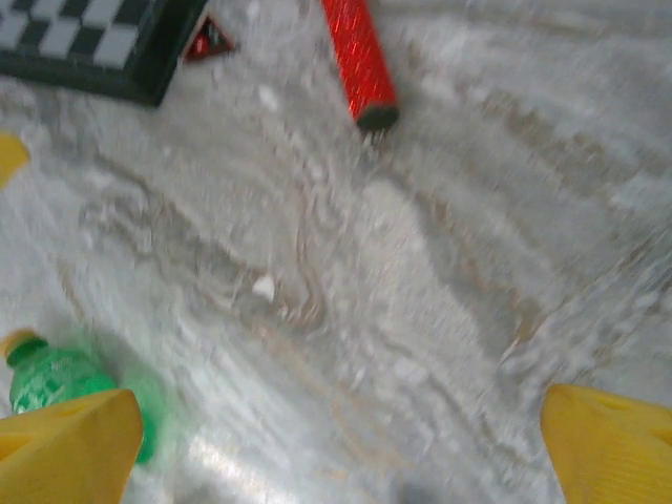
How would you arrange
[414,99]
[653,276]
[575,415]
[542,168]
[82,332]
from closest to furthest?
1. [575,415]
2. [653,276]
3. [542,168]
4. [414,99]
5. [82,332]

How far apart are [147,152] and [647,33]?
1.446 ft

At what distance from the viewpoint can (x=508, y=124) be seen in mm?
318

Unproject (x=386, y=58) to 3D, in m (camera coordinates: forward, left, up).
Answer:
(0.361, -0.044, 0.172)

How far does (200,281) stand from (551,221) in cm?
28.5

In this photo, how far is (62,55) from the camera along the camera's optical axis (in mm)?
414

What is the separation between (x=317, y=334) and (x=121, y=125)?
30.9 cm

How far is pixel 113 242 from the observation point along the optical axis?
393 mm

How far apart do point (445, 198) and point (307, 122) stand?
14.3 cm

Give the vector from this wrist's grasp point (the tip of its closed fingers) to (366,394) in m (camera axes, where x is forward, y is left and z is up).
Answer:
(0.205, -0.020, -0.068)

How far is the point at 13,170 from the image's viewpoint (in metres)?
0.23

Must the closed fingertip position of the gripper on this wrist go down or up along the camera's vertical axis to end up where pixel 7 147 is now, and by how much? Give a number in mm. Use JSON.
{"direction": "up", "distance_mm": 94}

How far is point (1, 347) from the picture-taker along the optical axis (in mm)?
345

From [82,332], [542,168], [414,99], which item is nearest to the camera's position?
[542,168]

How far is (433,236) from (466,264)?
1.27 inches

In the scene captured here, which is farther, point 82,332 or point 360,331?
point 82,332

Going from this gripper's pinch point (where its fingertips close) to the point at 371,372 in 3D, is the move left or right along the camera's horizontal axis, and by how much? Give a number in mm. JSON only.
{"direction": "right", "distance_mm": 24}

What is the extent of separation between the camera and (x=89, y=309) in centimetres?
38.1

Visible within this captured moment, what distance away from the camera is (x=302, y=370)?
12.40 inches

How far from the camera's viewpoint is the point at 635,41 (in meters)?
0.31

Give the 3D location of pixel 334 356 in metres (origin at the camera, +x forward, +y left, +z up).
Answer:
(0.311, 0.002, -0.079)

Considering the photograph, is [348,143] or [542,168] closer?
[542,168]

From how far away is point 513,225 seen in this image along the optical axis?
0.30 metres

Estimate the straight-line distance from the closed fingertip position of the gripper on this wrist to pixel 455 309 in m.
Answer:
0.22

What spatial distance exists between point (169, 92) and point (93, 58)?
7.5cm

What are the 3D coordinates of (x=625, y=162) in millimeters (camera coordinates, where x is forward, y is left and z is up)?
(289, -205, 64)
